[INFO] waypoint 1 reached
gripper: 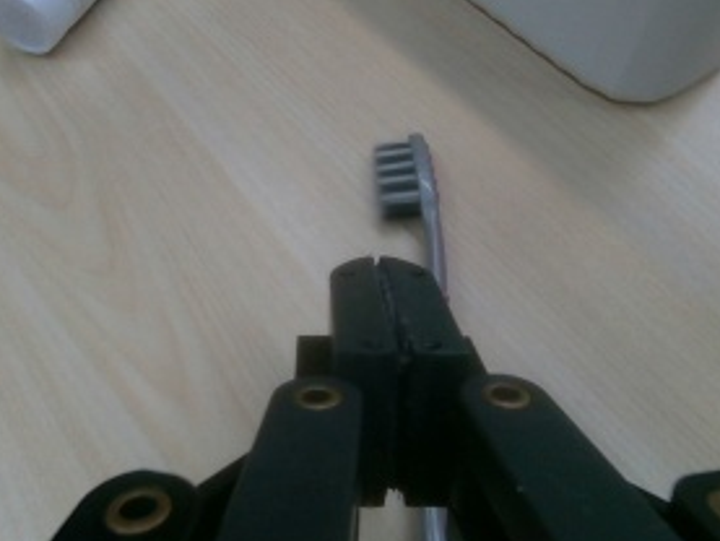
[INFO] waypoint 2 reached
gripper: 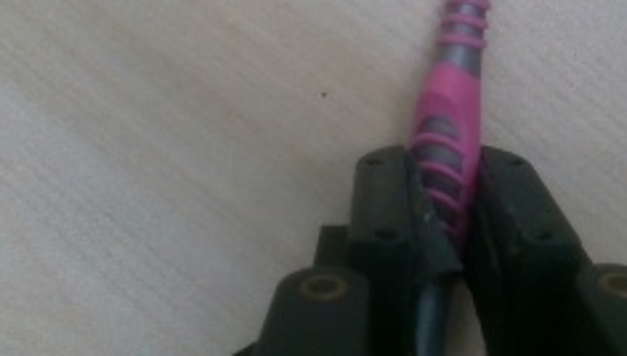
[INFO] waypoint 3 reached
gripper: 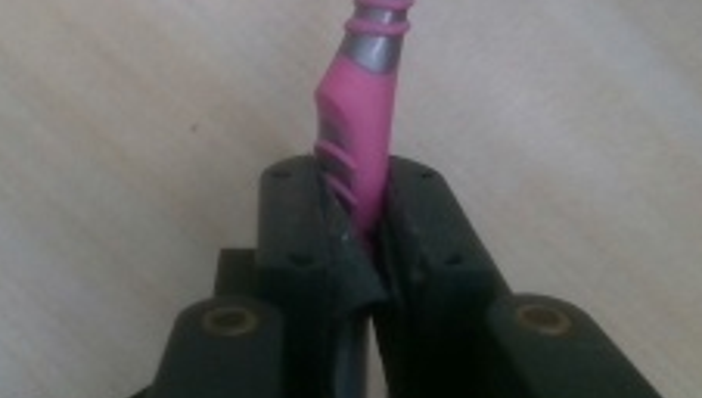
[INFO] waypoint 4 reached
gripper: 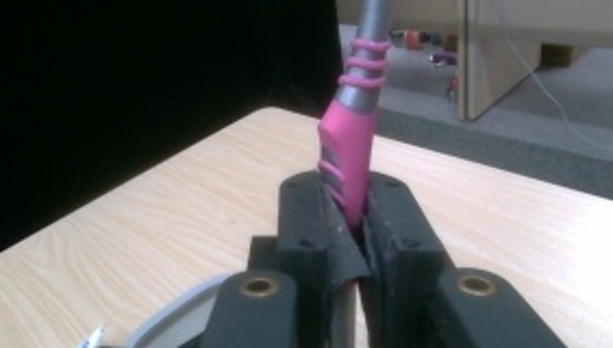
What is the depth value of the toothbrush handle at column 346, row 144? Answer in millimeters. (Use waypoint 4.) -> 91
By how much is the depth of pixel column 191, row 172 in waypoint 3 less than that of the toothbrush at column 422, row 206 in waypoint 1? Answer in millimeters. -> 37
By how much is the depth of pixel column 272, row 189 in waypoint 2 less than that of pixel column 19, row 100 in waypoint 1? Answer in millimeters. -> 76
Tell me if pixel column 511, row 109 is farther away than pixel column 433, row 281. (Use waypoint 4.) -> yes
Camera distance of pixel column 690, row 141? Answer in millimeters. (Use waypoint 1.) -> 189
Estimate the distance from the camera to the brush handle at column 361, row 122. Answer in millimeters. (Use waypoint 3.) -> 90
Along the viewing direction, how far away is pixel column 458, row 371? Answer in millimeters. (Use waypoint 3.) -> 78
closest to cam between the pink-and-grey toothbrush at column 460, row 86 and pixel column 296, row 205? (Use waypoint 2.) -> pink-and-grey toothbrush at column 460, row 86
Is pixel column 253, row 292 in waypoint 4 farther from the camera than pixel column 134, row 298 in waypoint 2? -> no
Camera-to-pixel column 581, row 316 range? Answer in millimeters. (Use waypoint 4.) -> 317
